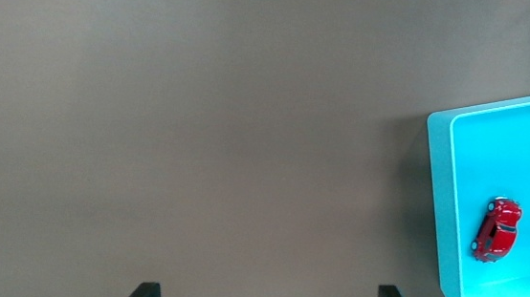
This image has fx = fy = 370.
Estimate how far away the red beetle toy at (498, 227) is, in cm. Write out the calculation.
Actual size ≈ 10.1 cm
Endpoints: (484, 261), (511, 200)
Size in the image = √((511 − 484)² + (261 − 200)²) = 67 px
Distance = focal length × actual size ÷ size in the image = 370 × 10.1 ÷ 67 = 55.8 cm
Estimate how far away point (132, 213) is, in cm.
56.1
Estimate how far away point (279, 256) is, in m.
0.58
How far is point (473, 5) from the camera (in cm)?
51.6
